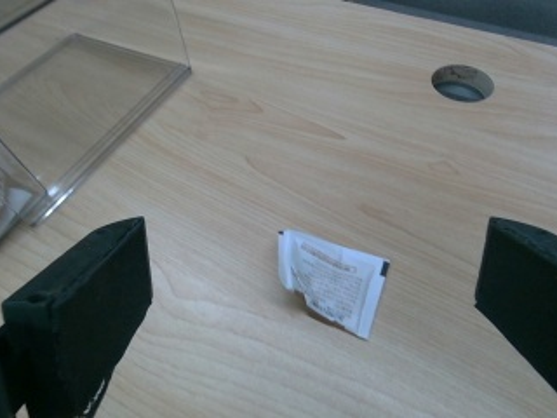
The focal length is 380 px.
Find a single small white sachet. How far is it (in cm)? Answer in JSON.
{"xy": [331, 281], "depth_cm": 21.4}
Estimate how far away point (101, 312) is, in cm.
7.1
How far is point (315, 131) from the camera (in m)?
0.292
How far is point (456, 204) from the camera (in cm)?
24.6
